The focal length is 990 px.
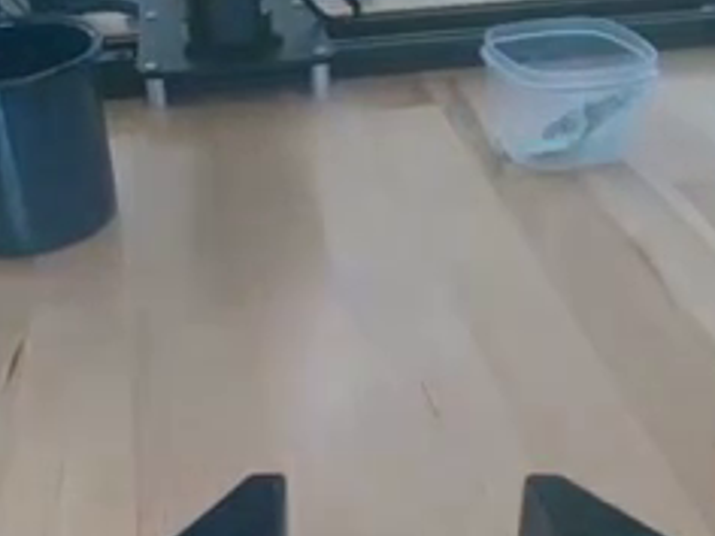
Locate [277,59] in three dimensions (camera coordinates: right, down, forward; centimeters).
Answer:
(-5.4, -13.7, 66.4)

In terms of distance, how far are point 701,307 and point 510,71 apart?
18.1 centimetres

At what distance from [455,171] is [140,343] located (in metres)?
0.222

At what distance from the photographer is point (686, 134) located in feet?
1.963

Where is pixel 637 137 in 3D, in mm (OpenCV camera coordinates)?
(165, -76, 595)

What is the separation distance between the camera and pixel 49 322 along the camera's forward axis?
0.439 m

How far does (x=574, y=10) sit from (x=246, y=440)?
1.681 ft

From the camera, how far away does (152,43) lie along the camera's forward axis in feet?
2.256

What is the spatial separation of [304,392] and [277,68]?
1.090 feet

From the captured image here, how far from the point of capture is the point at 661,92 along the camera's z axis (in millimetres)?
657

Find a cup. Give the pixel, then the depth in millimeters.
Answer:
(571, 89), 539 millimeters

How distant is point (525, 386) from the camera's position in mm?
389

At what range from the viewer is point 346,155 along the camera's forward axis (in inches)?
23.10

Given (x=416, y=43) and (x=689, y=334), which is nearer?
(x=689, y=334)

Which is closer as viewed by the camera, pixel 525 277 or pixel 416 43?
pixel 525 277

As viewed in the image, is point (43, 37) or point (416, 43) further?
point (416, 43)

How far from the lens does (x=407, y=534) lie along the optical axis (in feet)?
1.051

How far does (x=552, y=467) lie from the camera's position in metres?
0.348
